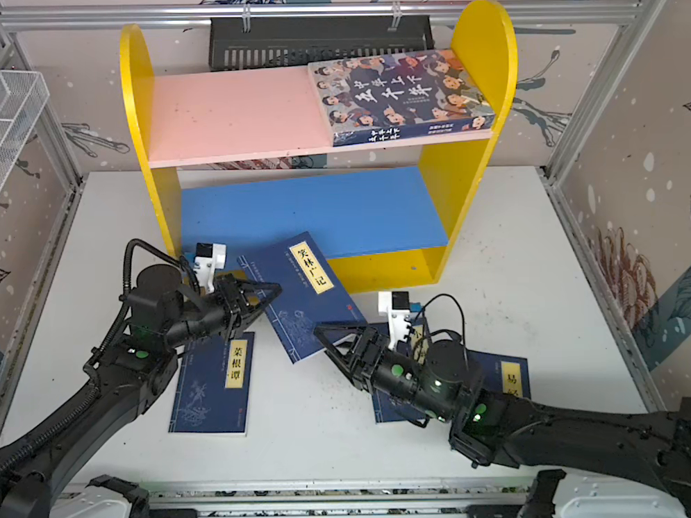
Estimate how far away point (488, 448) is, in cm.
60.8
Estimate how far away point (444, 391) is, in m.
0.603
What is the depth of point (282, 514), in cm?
77.4
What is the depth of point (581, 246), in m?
1.148
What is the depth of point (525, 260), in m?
1.080
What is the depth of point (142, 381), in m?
0.596
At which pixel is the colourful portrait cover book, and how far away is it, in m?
(410, 95), 0.734 m
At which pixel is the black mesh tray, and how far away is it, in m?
(268, 43), 0.962 m
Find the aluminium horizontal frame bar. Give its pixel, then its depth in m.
(15, 16), 0.919 m
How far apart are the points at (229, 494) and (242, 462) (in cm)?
4.9
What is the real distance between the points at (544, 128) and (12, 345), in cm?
124.8
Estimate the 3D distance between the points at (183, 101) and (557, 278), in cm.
82.6
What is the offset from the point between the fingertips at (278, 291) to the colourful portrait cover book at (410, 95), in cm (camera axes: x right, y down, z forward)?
19.3, -29.2, -4.0
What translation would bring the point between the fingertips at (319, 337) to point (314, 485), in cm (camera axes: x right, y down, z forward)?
-0.3, 25.2, 6.3
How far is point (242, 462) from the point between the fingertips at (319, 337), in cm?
27.0
